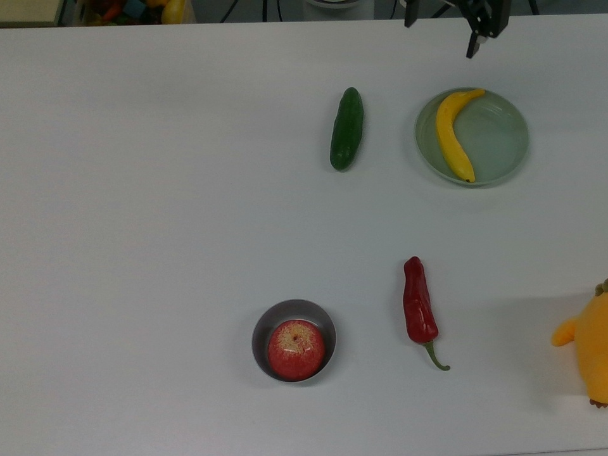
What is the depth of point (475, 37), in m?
0.675
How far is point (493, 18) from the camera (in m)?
0.637
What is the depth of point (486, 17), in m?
0.665
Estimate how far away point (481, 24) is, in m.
0.661
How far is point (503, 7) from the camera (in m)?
0.631
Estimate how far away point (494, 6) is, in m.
0.624
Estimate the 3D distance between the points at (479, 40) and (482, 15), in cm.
2.8
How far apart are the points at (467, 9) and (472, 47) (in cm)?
5.4
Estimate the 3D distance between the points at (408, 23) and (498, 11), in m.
0.134
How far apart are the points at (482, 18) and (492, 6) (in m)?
0.043
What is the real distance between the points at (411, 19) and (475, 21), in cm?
10.0
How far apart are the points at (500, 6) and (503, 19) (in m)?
0.035
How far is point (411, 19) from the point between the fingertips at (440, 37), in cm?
4.3
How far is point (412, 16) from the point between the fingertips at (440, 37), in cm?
4.4
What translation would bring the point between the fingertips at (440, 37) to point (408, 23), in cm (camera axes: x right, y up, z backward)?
-4.0, 1.9, -0.1
